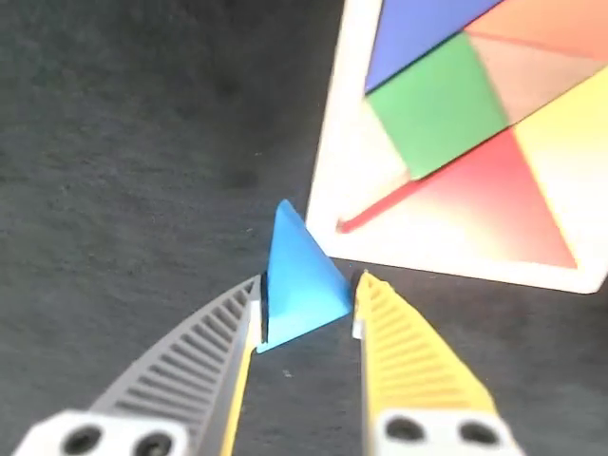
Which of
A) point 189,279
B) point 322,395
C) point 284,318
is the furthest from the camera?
point 322,395

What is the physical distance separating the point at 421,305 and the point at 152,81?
13.9 centimetres

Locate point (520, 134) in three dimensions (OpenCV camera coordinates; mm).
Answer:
(76, -30, 147)

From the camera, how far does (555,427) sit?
0.218m

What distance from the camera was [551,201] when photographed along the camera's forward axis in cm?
15.8

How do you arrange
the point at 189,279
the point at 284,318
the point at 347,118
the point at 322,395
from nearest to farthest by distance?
the point at 284,318 → the point at 347,118 → the point at 189,279 → the point at 322,395

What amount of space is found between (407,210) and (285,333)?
6.9cm

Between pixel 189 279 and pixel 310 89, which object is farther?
pixel 189 279

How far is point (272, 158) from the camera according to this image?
160 mm

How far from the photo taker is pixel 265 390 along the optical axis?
21.3 cm

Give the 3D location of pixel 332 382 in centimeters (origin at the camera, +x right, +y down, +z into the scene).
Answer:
(1.9, 7.7, 20.9)

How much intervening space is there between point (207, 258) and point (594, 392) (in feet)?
0.637

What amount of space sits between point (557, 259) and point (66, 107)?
0.629 feet

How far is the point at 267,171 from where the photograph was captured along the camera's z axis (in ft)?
0.532

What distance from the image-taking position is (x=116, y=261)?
0.182m

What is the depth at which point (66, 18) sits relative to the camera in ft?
0.463

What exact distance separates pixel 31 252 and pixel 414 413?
170 mm

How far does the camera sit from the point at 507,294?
0.602ft

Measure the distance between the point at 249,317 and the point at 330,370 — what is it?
0.109 meters

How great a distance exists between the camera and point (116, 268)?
0.184 m

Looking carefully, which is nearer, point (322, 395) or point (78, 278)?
point (78, 278)

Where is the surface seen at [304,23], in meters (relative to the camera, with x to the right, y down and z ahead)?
(0.003, -0.064, 0.140)

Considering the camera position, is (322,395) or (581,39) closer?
(581,39)
